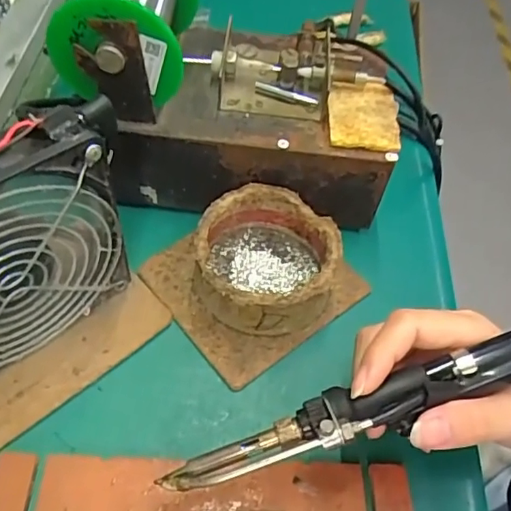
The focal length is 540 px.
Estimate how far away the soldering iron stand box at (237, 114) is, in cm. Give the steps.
Opposite edges: (119, 123), (398, 123)
Actual size ~ 18.5 cm
Apparent size = 398 - 119 = 279 px
Distance from the camera = focal length * actual size / apparent size = 540 * 18.5 / 279 = 35.8 cm
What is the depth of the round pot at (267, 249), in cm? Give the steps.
Opposite edges: (265, 184), (265, 335)
Actual size ~ 8.9 cm
Apparent size = 335 - 184 = 151 px
Distance from the camera = focal length * actual size / apparent size = 540 * 8.9 / 151 = 31.8 cm
